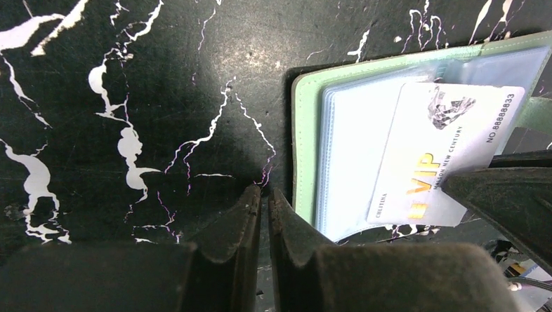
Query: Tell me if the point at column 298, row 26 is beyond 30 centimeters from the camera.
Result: No
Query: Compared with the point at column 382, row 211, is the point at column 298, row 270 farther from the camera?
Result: No
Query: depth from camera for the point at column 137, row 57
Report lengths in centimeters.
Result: 9.9 centimeters
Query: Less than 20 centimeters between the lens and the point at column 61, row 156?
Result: Yes
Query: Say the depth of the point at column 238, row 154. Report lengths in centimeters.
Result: 13.5 centimeters
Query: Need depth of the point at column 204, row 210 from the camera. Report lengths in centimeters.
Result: 14.4 centimeters
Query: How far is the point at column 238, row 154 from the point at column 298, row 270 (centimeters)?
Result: 9.5 centimeters
